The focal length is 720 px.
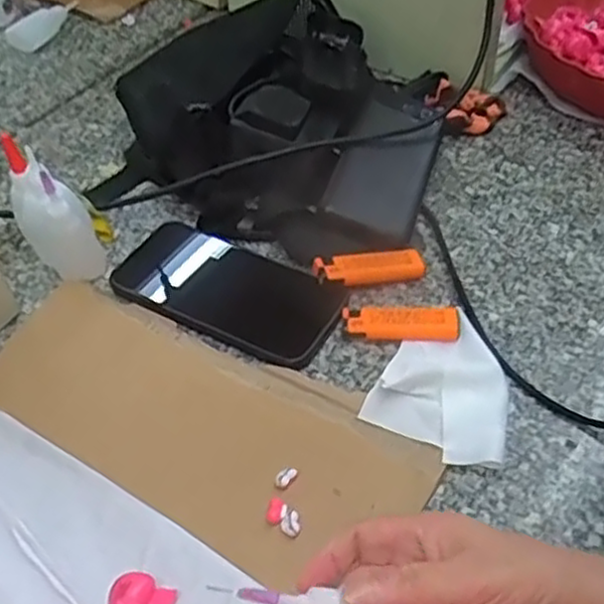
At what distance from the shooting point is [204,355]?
498 mm

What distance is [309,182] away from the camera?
0.575m

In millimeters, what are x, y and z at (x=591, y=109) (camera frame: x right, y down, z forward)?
(267, -176, 665)

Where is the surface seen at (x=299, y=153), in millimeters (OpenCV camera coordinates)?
(-1, -113, 574)

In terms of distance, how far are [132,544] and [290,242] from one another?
26.4cm

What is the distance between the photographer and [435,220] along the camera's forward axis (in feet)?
1.909

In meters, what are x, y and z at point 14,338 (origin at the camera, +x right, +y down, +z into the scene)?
(-0.200, 0.027, 0.521)

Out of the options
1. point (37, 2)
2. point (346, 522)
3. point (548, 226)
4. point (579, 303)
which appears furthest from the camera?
point (37, 2)

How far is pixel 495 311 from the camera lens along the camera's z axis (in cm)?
51.5

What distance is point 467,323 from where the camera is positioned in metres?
0.499

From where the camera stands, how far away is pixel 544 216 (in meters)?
0.585

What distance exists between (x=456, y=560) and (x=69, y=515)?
0.725 ft

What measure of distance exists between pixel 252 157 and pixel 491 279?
20.5 centimetres

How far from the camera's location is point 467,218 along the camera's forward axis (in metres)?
0.586

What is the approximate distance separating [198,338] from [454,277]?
0.634ft

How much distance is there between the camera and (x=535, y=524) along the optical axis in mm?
400

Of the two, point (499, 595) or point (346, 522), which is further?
point (346, 522)

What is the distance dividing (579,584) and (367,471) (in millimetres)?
150

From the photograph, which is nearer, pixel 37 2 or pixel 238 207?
pixel 238 207

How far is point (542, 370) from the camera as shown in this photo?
476 mm

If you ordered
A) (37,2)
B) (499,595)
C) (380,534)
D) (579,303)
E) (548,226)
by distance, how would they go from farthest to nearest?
(37,2)
(548,226)
(579,303)
(380,534)
(499,595)

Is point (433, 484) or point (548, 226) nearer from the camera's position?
point (433, 484)

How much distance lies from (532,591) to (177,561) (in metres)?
0.189
